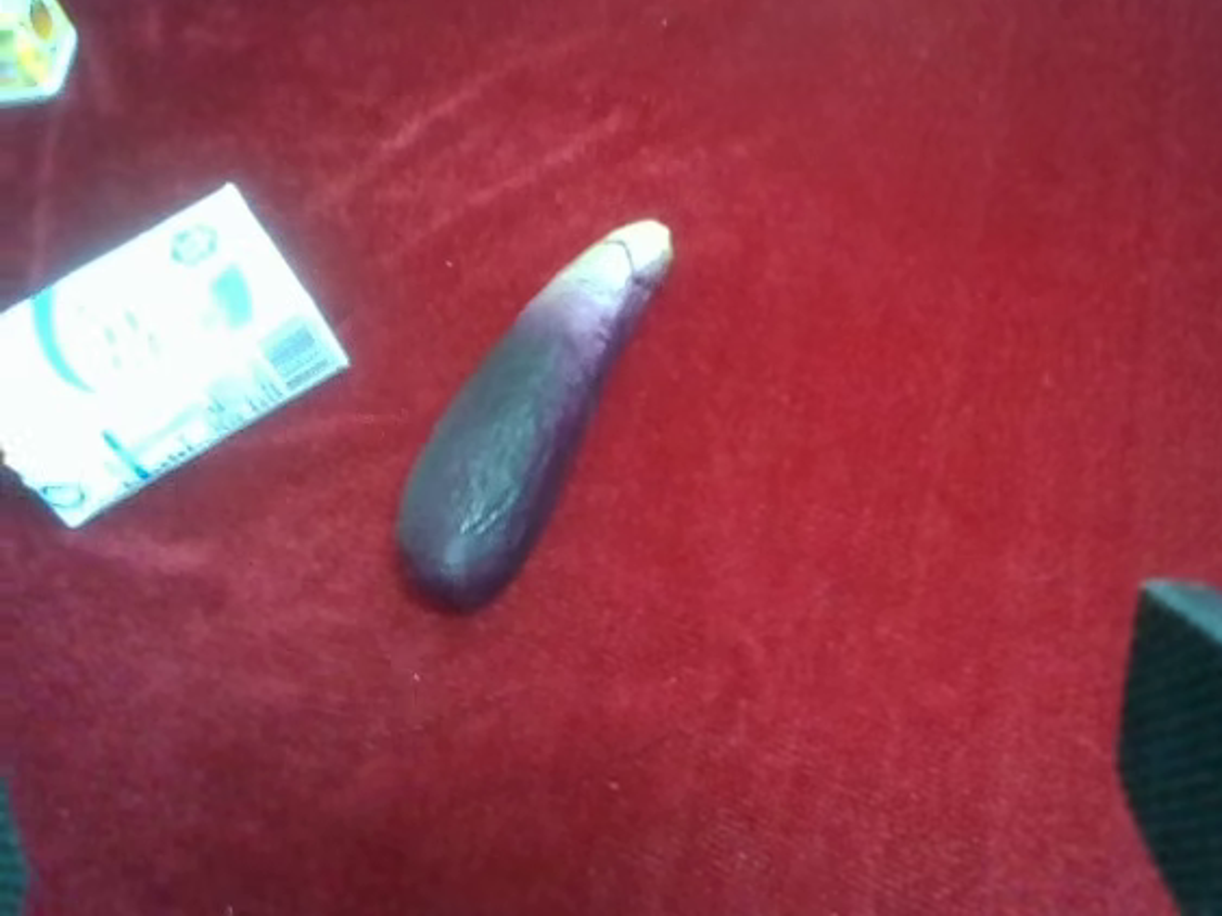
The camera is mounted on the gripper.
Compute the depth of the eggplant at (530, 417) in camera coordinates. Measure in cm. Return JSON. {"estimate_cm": 40.4}
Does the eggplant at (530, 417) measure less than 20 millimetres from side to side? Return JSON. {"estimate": false}
